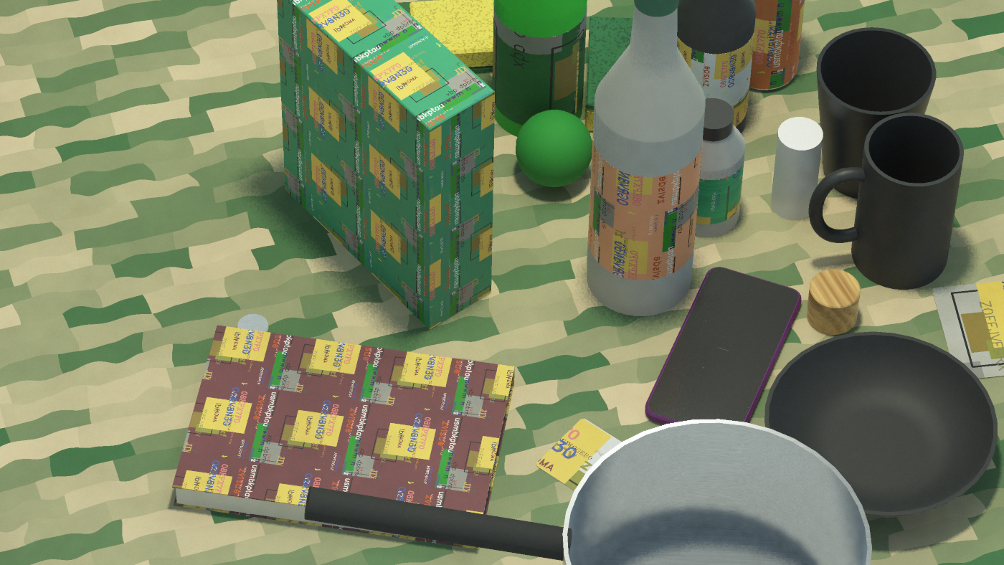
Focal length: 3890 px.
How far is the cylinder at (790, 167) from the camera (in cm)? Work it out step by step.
Real size: about 3.2 cm
Edge pixels: (774, 166), (818, 171)
Size in pixels = sqrt((818 - 774)^2 + (171 - 166)^2) = 44 px
Depth = focal length * real size / size in pixels = 3890 * 3.2 / 44 = 282.9 cm
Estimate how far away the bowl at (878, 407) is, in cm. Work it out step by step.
Real size: about 15.4 cm
Edge pixels: (810, 347), (969, 487)
Size in pixels = sqrt((969 - 810)^2 + (487 - 347)^2) = 212 px
Depth = focal length * real size / size in pixels = 3890 * 15.4 / 212 = 282.6 cm
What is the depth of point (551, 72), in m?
2.83
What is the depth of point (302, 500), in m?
2.65
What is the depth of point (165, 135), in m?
2.89
